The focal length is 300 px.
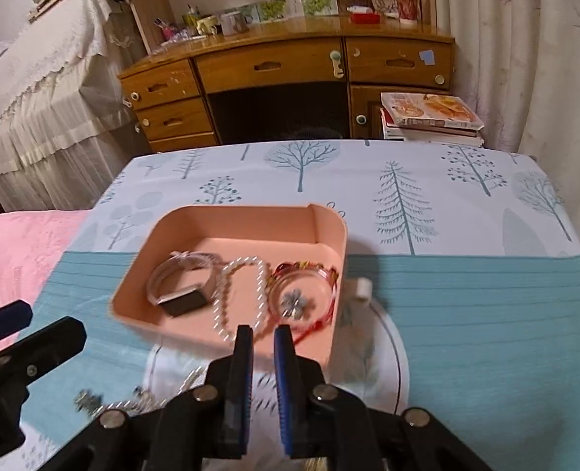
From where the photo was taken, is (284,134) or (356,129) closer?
(356,129)

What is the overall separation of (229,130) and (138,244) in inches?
36.97

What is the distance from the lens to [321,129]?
4.168 ft

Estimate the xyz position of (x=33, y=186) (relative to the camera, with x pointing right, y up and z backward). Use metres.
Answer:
(-1.462, 0.318, -1.254)

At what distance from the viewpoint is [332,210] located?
0.779 feet

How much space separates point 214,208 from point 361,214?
145 millimetres

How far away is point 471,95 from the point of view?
72.0 centimetres

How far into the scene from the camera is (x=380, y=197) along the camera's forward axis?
313 mm

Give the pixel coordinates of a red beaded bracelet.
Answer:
(303,295)

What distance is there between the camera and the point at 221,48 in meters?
0.827

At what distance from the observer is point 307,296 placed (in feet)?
0.795

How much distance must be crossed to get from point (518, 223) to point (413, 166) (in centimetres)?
14.5

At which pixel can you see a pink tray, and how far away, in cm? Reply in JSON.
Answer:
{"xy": [330, 231], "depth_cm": 25.4}

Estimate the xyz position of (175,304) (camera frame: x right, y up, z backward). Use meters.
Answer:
(-0.095, -0.057, -0.234)

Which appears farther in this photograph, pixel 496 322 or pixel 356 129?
pixel 356 129

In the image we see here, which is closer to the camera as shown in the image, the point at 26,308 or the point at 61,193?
the point at 26,308

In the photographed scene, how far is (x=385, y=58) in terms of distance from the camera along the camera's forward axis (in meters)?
0.767

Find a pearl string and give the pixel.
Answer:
(241, 295)

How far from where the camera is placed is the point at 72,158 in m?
1.123

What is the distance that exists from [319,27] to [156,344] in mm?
988

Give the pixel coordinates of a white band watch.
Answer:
[182,285]
